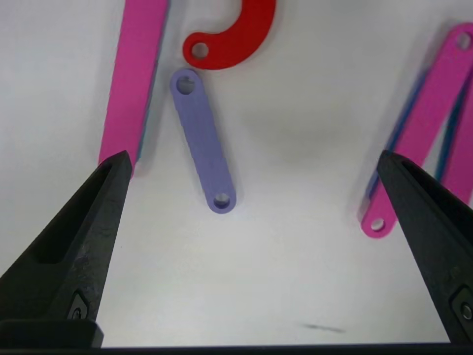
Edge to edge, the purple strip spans 1.9 cm.
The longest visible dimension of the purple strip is 8.8 cm.
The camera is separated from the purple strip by 18.5 cm.
